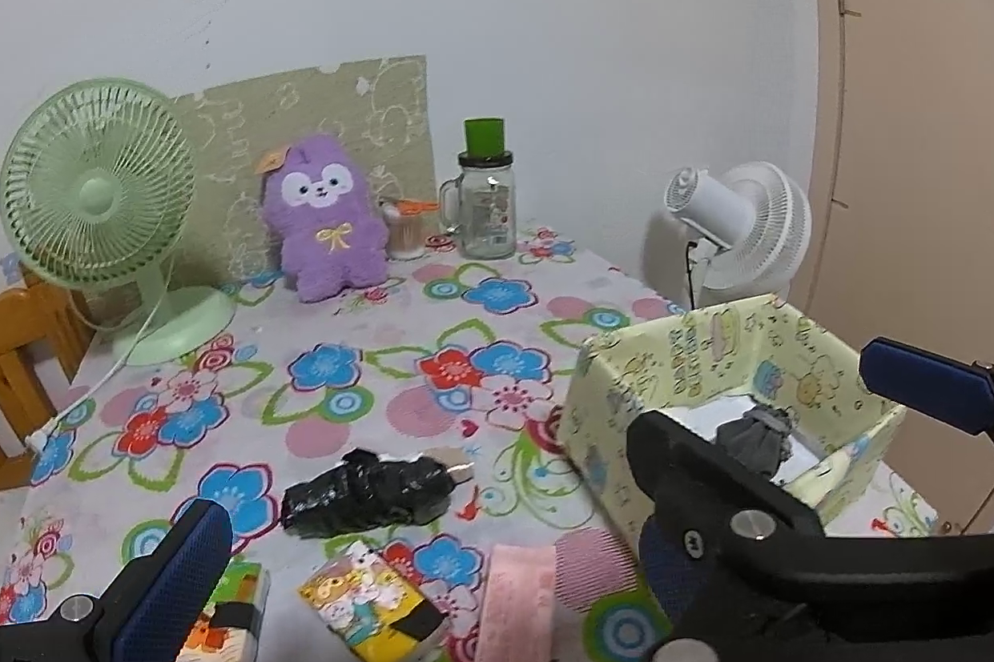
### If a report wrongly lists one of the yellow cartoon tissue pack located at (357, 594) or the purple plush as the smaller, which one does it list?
The purple plush

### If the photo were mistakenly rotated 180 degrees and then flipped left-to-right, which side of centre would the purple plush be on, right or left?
Left

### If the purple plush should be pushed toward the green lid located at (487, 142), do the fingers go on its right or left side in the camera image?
Left

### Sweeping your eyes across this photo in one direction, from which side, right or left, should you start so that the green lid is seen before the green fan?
Right

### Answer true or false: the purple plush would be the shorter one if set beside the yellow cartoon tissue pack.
False

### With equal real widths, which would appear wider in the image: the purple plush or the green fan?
The green fan

